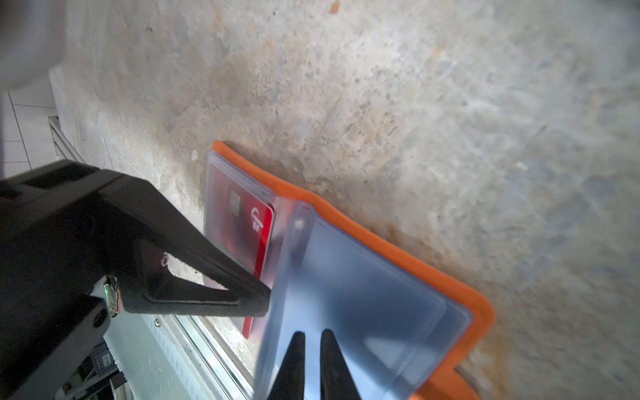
Along the camera's viewing axis, the spot at pixel (329,73) is 8.4 cm out.
Along the optical axis, the spot at pixel (140,371) is offset behind the spot at pixel (523,294) by 35.4 cm.
The depth at the spot at pixel (341,253) is 9.2 cm.
The spot at pixel (514,17) lies at roughly 5.4 cm from the camera.
The depth of the spot at pixel (248,122) is 11.5 cm.
As the crow flies, the spot at pixel (341,253) to the spot at pixel (140,371) is 53.0 cm.
The spot at pixel (291,356) is at a depth of 7.7 cm.
The real-world distance between the spot at pixel (523,294) and the spot at pixel (291,356) is approximately 7.3 cm.
